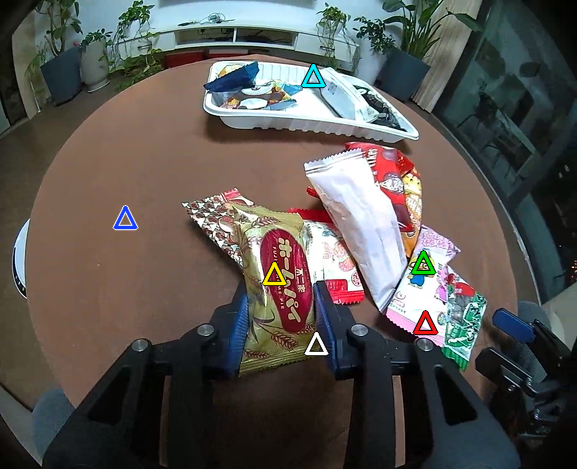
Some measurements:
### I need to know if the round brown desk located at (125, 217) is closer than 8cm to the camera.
no

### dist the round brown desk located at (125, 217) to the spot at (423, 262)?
25.8cm

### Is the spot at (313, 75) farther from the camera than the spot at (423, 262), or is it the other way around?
the spot at (313, 75)

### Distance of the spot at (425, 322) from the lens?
13.2cm

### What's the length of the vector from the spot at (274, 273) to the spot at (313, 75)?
37.5cm

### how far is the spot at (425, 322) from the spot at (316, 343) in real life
9.0cm

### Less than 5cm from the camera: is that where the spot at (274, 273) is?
no

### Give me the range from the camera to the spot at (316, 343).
11.4cm

